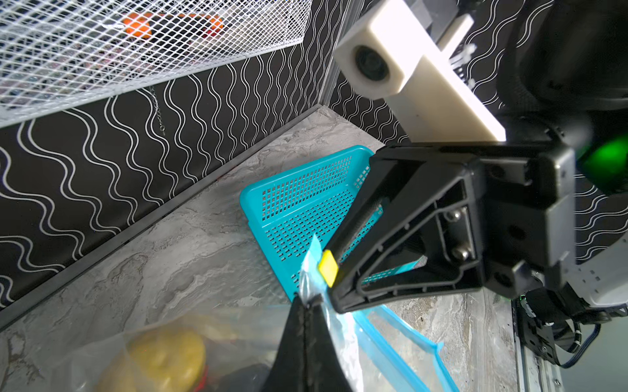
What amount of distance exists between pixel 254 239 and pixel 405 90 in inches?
15.54

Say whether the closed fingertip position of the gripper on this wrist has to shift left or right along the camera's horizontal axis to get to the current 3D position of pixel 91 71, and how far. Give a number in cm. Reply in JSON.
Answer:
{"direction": "left", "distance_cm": 14.5}

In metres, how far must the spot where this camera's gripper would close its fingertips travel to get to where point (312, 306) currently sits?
0.013

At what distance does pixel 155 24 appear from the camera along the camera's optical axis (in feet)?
0.533

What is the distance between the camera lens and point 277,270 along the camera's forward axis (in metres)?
0.312

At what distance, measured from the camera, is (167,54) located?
18.2 cm

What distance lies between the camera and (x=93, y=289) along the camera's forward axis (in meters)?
0.326

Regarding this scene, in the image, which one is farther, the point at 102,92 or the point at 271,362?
the point at 271,362

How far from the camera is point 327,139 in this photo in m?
0.711

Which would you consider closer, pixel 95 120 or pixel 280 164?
pixel 95 120

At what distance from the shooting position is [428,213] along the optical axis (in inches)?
3.97

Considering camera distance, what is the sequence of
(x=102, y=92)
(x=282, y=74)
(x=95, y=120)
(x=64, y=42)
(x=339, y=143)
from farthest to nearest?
(x=339, y=143)
(x=282, y=74)
(x=95, y=120)
(x=102, y=92)
(x=64, y=42)

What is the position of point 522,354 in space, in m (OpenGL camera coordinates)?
(0.431, -0.323, -0.442)

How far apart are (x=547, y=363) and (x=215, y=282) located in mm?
669

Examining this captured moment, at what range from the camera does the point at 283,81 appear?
1.973ft

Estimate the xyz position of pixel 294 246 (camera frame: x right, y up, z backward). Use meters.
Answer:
(-0.029, -0.123, -0.455)

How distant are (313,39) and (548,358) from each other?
0.867m

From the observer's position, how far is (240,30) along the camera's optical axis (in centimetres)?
22.8

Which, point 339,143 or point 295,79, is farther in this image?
point 339,143

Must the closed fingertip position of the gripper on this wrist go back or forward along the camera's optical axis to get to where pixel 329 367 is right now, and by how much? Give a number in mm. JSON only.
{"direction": "back", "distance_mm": 35}

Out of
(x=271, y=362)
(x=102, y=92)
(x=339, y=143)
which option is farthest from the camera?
(x=339, y=143)

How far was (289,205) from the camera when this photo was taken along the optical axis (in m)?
0.490

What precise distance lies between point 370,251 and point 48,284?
0.490m

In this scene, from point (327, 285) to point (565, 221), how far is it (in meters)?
0.102

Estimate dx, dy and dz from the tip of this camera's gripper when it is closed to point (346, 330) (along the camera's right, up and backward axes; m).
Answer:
(0.020, -0.018, -0.016)

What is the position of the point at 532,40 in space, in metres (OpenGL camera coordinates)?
(0.123, 0.073, -0.120)

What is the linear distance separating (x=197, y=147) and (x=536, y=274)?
19.92 inches
